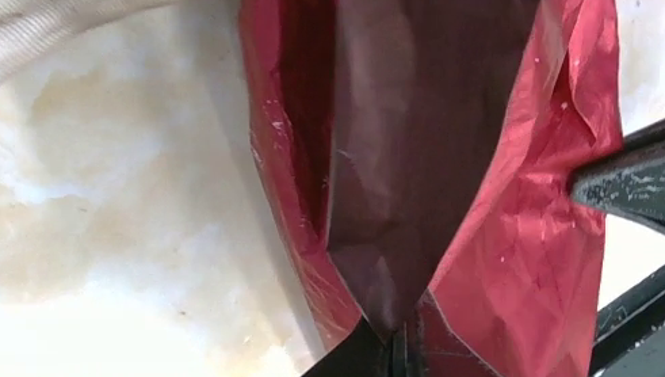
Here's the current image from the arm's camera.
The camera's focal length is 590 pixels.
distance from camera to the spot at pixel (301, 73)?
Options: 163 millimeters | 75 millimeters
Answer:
163 millimeters
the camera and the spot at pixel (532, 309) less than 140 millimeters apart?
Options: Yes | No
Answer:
No
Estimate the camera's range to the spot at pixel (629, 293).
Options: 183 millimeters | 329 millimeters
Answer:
329 millimeters
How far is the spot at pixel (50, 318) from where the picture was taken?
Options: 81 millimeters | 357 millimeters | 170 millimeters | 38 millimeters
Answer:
170 millimeters
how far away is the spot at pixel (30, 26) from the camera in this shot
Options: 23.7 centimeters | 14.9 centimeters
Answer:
14.9 centimeters
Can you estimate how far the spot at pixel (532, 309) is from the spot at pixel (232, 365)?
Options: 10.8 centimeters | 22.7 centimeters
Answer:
10.8 centimeters
